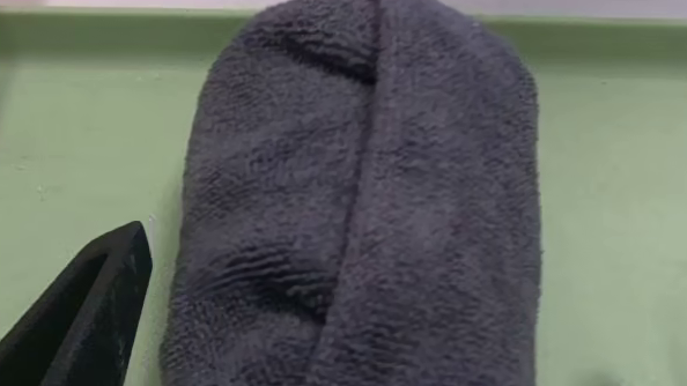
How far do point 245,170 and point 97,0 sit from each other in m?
0.125

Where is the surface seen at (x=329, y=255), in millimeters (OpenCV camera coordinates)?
(-2, 9, 103)

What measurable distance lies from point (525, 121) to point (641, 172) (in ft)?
0.192

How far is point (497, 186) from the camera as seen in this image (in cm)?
11.9

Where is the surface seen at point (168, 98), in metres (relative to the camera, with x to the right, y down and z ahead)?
(-0.044, -0.023, 0.193)

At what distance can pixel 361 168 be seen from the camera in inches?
4.39

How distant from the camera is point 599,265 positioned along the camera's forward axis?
0.161 metres

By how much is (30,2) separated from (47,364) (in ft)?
0.511

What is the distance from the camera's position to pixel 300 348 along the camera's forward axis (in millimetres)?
98

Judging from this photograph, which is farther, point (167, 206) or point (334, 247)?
point (167, 206)

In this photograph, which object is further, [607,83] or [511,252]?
[607,83]

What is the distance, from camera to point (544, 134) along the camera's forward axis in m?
0.185

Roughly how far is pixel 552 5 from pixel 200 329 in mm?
155

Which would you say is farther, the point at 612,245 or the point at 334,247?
the point at 612,245

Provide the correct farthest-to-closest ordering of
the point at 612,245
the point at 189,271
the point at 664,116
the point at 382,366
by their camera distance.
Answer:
1. the point at 664,116
2. the point at 612,245
3. the point at 189,271
4. the point at 382,366

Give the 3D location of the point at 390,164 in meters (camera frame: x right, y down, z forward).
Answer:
(0.007, -0.004, 0.110)

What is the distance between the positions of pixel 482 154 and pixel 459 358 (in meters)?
0.037

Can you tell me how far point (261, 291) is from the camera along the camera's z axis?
4.15 inches

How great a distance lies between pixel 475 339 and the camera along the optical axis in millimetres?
100

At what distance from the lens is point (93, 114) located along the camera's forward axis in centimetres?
18.9

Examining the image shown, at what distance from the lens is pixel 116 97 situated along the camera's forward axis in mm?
193

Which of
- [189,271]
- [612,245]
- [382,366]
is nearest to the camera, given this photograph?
[382,366]
